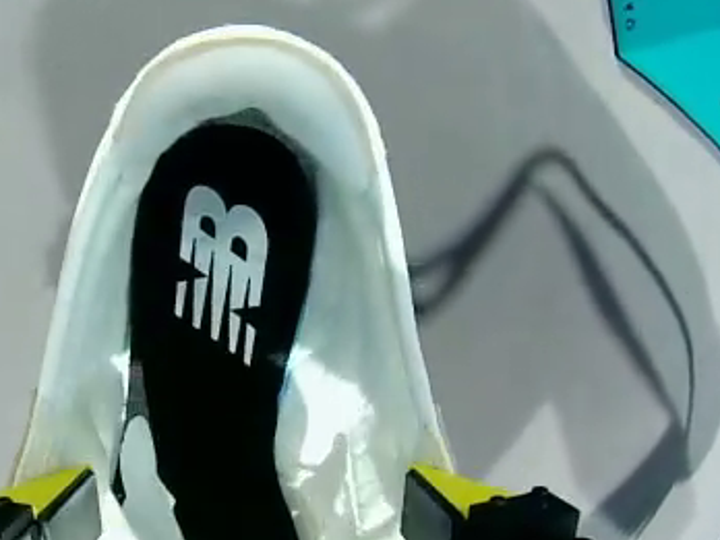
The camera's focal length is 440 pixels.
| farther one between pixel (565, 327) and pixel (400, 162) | pixel (565, 327) |
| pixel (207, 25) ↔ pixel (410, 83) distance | 95 mm |
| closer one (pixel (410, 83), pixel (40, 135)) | pixel (40, 135) |
